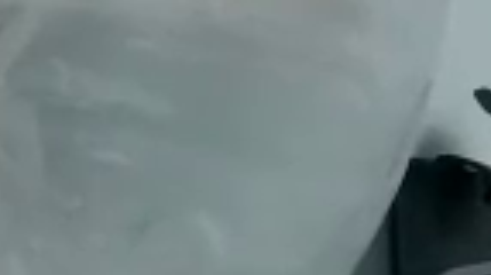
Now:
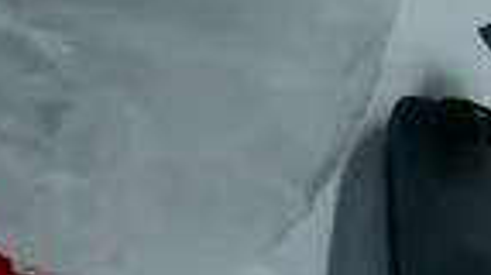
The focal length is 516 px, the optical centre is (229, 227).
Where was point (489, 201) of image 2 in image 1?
[484, 250]
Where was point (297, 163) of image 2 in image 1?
[345, 262]
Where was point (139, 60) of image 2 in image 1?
[219, 182]
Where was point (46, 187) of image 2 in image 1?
out of view
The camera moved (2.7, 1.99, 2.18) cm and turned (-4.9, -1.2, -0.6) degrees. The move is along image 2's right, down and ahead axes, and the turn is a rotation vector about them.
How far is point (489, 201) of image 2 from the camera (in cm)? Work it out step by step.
In image 1: (484, 250)
Lens distortion: too large to triangulate
Depth by eye ≈ 71.1 cm
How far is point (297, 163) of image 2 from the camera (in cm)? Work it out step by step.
In image 1: (345, 262)
Lens distortion: small
Without the rotation = (345, 262) rotated by (4.9, 1.2, 0.6) degrees = (356, 219)
Shift in x = 356 − 297 = 59 px
Pixels from centre = 356 − 229 = 127 px
Depth = (focal length × move right − pixels from centre × move ahead) / shift = (516 × 2.7 − 127 × 2.18) / 59 = (1393.2 − 276.86) / 59 = 1116.34 / 59 = 18.9 cm
